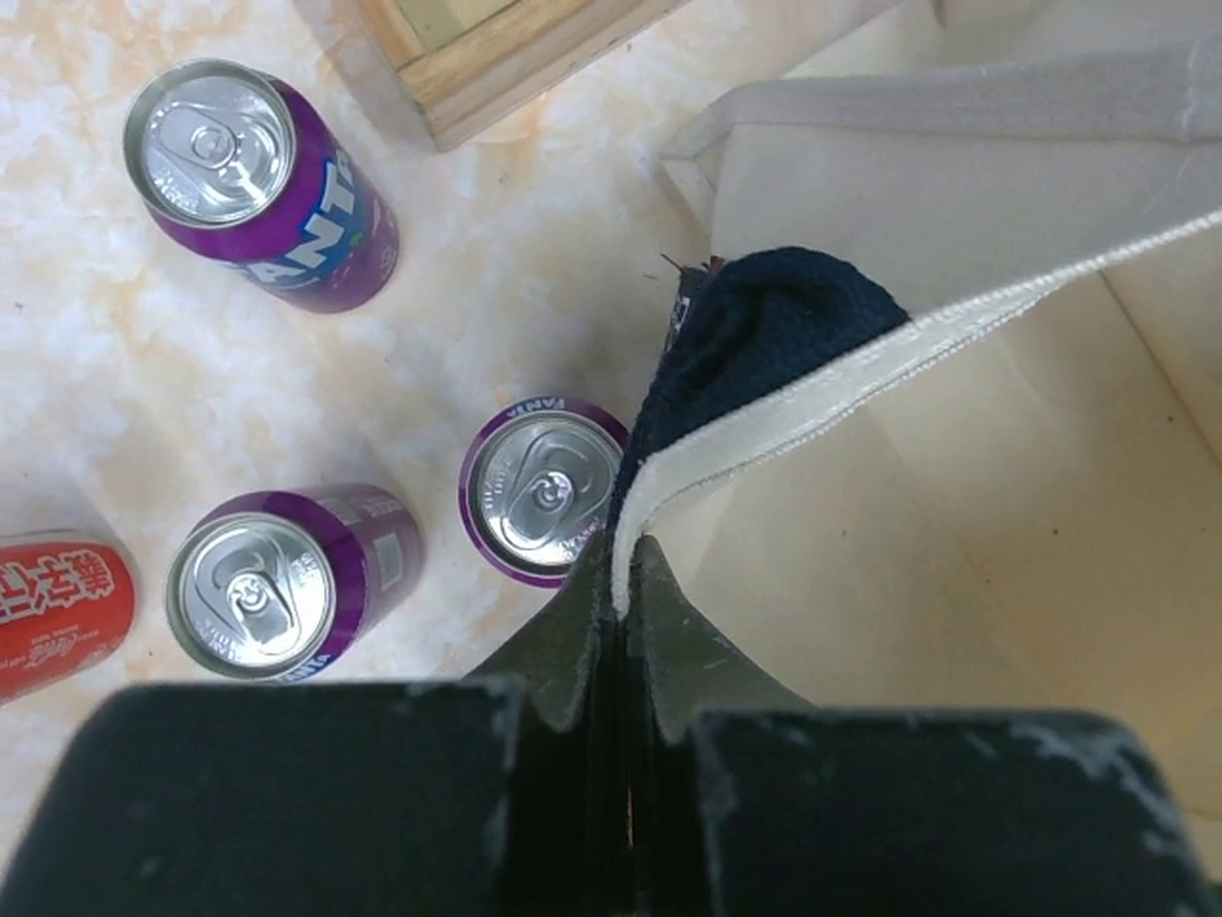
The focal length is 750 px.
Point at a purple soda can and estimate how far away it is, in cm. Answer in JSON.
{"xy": [239, 170], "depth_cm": 23.3}
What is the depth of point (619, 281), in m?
0.353
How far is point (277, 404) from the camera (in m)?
0.346
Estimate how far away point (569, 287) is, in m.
0.352
